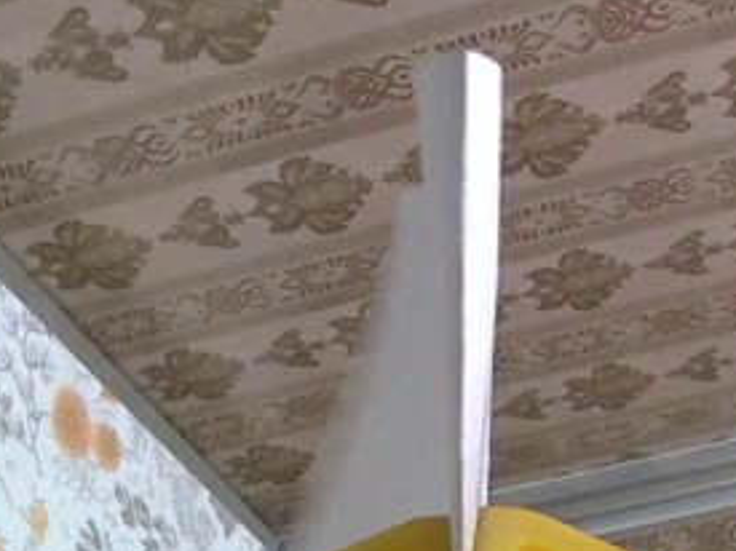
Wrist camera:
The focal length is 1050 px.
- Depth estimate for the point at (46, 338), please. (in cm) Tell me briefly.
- Roughly 60.5 cm.
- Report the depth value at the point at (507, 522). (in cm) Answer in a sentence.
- The point at (507, 522) sits about 8.8 cm away.
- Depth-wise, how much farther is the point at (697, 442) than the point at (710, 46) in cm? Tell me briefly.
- By about 34.4 cm.
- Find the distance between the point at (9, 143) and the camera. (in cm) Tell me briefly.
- Roughly 55.3 cm.
